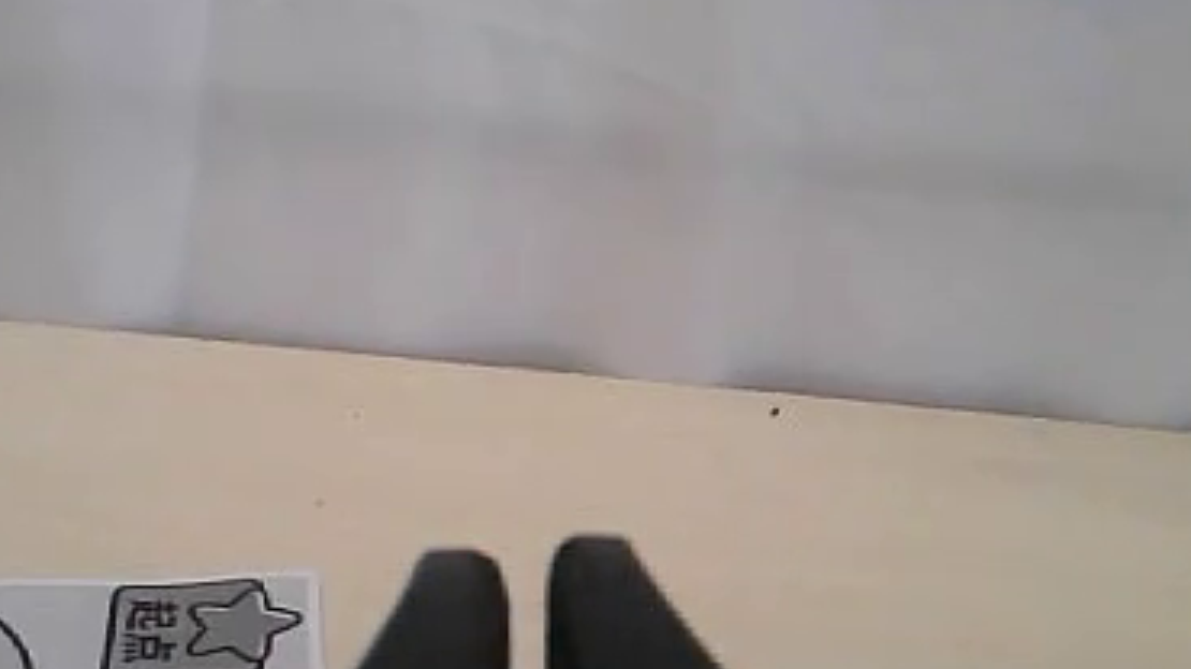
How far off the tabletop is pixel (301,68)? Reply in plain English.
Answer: Its height is 13.2 cm.
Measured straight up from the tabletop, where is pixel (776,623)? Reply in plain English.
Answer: Its height is 0.0 cm.
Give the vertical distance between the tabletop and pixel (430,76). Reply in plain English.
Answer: It's 13.3 cm up.
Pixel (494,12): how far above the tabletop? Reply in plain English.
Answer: It's 16.4 cm up.
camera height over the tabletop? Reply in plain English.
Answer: The camera is at 30.4 cm.
